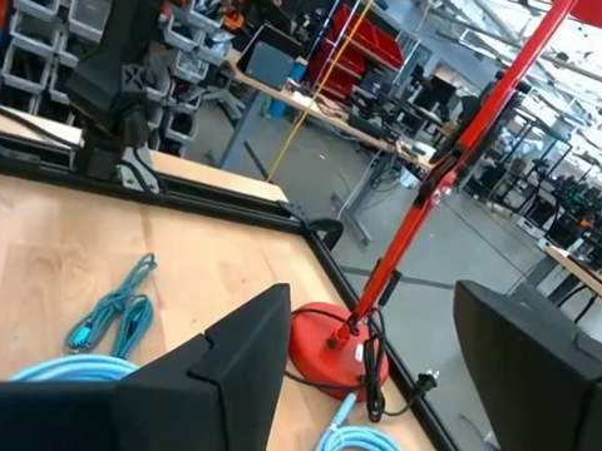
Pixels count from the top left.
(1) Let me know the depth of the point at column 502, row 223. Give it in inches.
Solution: It's roughly 192.8 in from the lens.
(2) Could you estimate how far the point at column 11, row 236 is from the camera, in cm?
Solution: Around 44.8 cm.
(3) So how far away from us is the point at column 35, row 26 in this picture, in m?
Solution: Estimated at 1.884 m.
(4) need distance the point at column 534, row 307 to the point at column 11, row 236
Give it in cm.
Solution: It comes to 282.4 cm.
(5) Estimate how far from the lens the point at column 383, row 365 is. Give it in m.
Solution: Somewhere near 0.522 m.
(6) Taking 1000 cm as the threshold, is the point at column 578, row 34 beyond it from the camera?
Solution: No.
